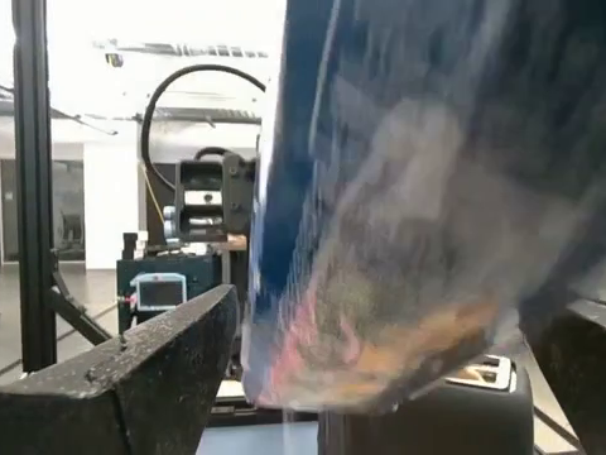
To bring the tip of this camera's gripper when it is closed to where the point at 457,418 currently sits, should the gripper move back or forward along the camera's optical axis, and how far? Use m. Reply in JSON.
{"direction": "forward", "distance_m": 0.280}

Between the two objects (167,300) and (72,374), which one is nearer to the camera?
(72,374)

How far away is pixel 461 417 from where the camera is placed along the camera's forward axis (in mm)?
386

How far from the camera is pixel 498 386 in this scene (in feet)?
1.268

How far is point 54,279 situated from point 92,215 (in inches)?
157.46

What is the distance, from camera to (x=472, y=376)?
40.7cm

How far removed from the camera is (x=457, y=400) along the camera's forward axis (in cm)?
38.8

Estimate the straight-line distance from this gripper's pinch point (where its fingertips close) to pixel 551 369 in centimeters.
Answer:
4.4

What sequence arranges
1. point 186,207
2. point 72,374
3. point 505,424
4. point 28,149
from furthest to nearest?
point 28,149 > point 505,424 > point 186,207 > point 72,374

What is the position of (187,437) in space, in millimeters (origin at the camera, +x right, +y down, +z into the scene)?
(-23, 42, 83)

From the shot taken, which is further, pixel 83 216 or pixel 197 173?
pixel 83 216

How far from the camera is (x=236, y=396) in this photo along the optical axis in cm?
72.5

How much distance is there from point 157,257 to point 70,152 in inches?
89.69

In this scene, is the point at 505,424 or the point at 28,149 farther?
the point at 28,149

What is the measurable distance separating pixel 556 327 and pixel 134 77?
4.538m

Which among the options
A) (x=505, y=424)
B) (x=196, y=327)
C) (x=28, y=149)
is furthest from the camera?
(x=28, y=149)

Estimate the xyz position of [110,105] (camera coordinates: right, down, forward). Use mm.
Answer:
(-1872, -1193, 4165)

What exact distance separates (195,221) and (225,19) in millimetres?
3739

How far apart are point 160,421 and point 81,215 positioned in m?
4.706

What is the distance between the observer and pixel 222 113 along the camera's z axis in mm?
4186

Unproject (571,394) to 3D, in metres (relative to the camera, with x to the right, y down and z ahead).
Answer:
(0.057, 0.036, 0.082)

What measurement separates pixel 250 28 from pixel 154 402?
3914 millimetres

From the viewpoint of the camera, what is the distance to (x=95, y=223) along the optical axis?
4.257m

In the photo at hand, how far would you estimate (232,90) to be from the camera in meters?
4.149

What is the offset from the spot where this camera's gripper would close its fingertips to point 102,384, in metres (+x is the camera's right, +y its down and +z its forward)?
(-0.049, 0.003, -0.047)

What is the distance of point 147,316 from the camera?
2676mm

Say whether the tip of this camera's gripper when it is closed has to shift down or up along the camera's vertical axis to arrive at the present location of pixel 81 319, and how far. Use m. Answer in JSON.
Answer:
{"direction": "down", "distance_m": 0.120}
